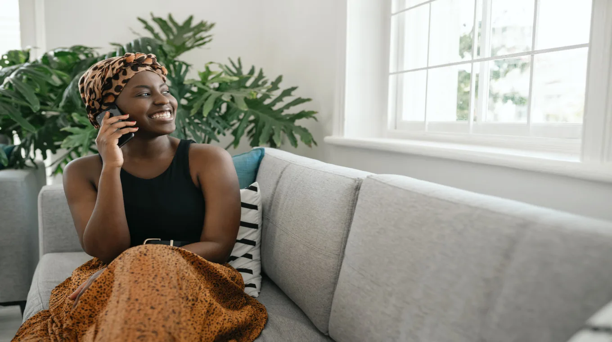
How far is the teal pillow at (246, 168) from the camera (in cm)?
193.8
